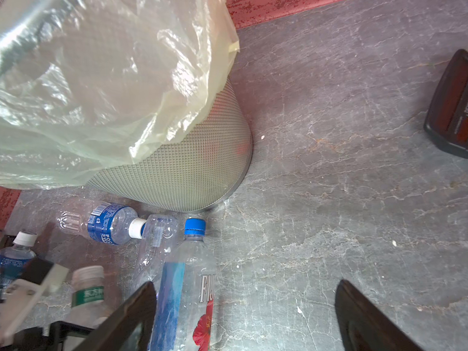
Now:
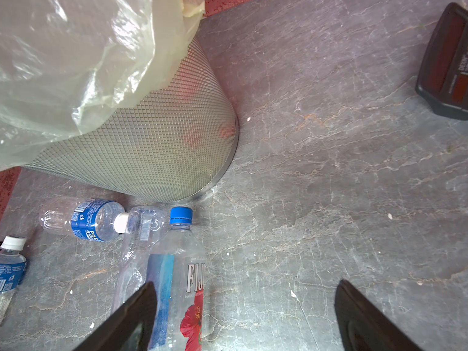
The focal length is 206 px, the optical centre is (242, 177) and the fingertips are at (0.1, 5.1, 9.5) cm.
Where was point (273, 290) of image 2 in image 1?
[280, 304]
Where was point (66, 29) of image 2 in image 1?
[135, 80]
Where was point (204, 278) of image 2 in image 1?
[214, 288]
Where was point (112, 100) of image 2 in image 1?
[165, 138]
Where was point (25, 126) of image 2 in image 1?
[87, 156]
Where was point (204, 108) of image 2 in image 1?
[226, 130]
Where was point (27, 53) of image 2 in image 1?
[105, 102]
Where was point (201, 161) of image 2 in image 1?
[218, 178]
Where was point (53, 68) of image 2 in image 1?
[123, 114]
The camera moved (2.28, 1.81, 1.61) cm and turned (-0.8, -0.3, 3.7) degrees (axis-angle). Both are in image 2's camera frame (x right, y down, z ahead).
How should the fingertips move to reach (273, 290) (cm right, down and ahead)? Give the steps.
In image 1: (280, 304)
Lens distortion: small
With the camera's turn undone = (280, 304) rotated by (0.8, 0.3, -3.7) degrees = (289, 297)
Parallax in x = 289 - 273 = 16 px
Pixels from centre = 289 - 242 = 47 px
Depth = (focal length * move right - pixels from centre * move ahead) / parallax = (206 * 2.28 - 47 * 1.61) / 16 = (469.68 - 75.67) / 16 = 394.01 / 16 = 24.6 cm
Right of the camera: about 3.7 cm
Down from the camera: about 12.5 cm
From the fingertips = (right, down, depth) - fingertips = (3.7, 12.5, 24.6) - (0.1, 5.1, 9.5) = (3.6, 7.4, 15.1) cm
Would closing now pinch that exact spot? no
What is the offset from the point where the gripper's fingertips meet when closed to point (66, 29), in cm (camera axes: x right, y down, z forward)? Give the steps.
In image 1: (135, 80)
Lens distortion: small
With the camera's turn undone = (135, 80) rotated by (0.8, 0.3, -3.7) degrees = (130, 84)
Parallax in x = 130 - 66 = 64 px
Pixels from centre = 130 - 242 = -112 px
Depth = (focal length * move right - pixels from centre * move ahead) / parallax = (206 * 2.28 - (-112) * 1.61) / 64 = (469.68 - (-180.32)) / 64 = 650 / 64 = 10.2 cm
Right of the camera: about -8.8 cm
Down from the camera: about -6.8 cm
From the fingertips = (right, down, depth) - fingertips = (-8.8, -6.8, 10.2) - (0.1, 5.1, 9.5) = (-8.9, -11.9, 0.7) cm
Would closing now pinch that exact spot? no
